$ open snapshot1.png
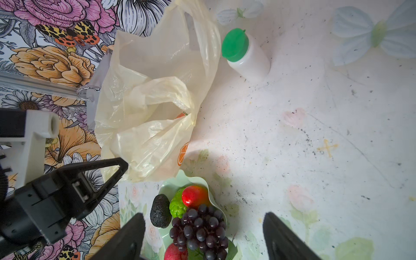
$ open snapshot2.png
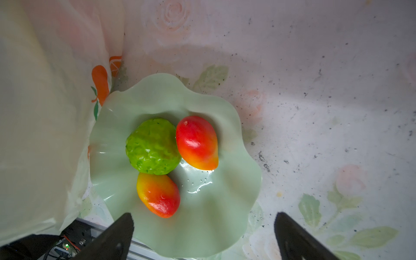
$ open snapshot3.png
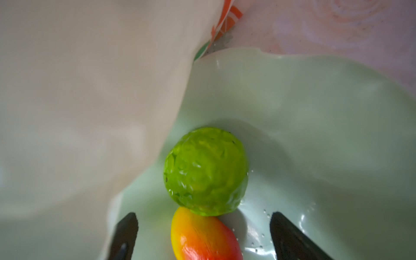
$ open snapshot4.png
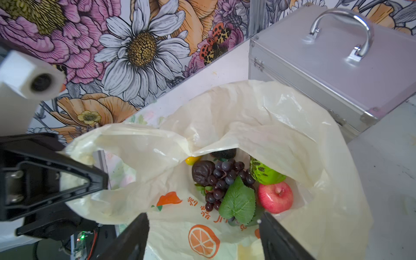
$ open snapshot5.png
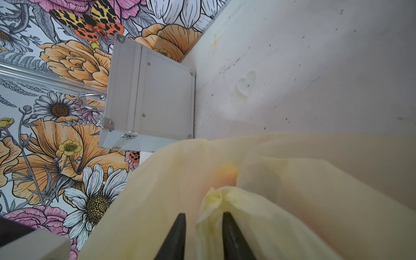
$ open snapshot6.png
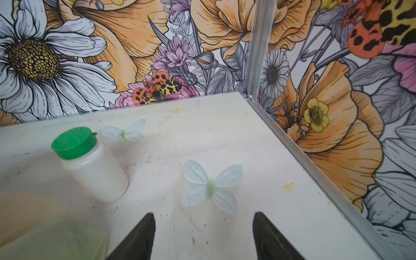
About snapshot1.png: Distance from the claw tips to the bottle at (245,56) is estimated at 21.9 cm.
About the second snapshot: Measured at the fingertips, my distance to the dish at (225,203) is 12.0 cm.
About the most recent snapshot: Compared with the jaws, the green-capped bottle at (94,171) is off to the left.
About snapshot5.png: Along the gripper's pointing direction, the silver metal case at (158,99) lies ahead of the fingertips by 21.2 cm.
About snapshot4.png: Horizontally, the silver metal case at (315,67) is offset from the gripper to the right.
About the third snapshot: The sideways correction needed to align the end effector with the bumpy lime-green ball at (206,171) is 0.3 cm to the right.
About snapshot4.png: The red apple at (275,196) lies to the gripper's right.
